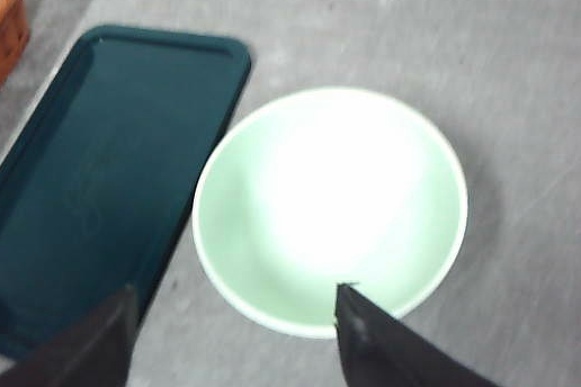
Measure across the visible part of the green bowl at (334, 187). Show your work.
True size: about 13.8 cm
Opposite edges: (197, 250), (461, 171)
Size in the image = sqrt((461 - 197)^2 + (250 - 171)^2) = 276 px
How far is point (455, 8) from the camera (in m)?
0.36
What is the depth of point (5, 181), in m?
0.39
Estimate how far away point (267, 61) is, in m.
0.38
